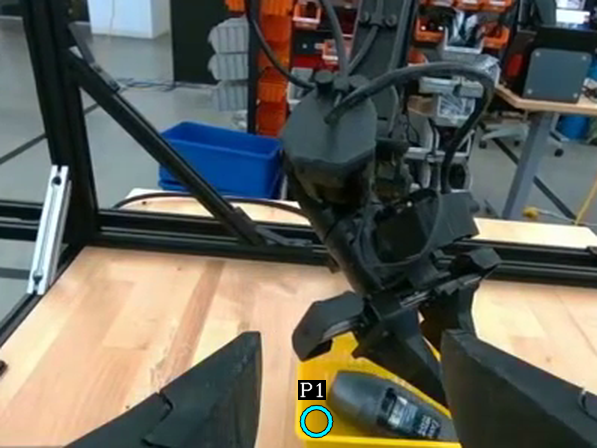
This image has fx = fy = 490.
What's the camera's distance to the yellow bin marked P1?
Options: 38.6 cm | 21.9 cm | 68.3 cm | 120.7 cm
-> 38.6 cm
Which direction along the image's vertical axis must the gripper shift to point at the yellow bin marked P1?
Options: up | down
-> down
